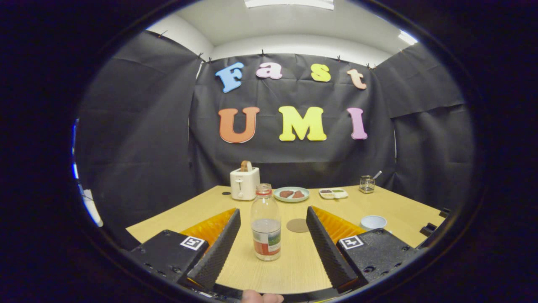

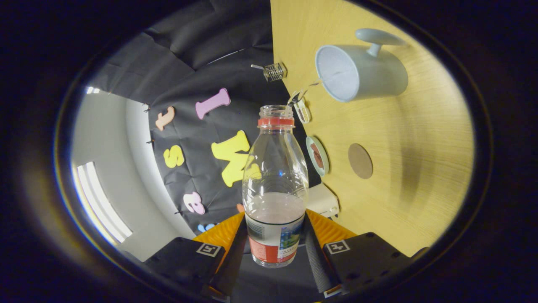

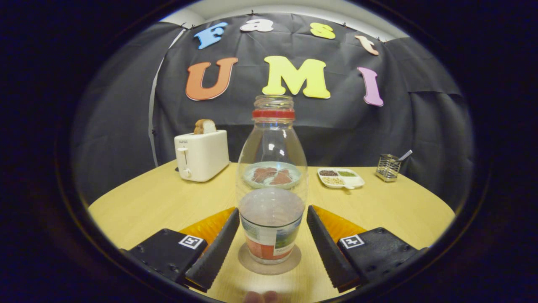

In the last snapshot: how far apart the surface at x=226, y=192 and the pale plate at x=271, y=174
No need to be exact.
That's roughly 285 mm.

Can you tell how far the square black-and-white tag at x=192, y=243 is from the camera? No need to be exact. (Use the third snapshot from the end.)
The square black-and-white tag at x=192, y=243 sits about 62 mm away.

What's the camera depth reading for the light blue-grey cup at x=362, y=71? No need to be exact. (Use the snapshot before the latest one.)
Depth: 77 mm.

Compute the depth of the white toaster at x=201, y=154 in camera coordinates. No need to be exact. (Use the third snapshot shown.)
That's 364 mm.

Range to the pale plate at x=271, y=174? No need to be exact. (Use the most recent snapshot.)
Somewhere near 98 mm.

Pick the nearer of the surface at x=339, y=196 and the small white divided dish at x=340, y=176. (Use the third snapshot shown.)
The surface at x=339, y=196 is nearer the lens.

